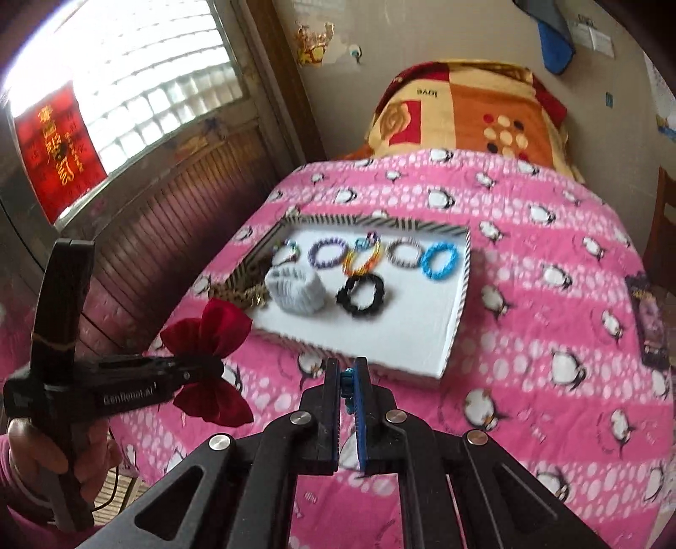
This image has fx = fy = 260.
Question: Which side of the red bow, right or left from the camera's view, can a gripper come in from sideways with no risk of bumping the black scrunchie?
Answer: left

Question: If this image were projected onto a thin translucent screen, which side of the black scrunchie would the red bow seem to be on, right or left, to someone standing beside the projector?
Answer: left

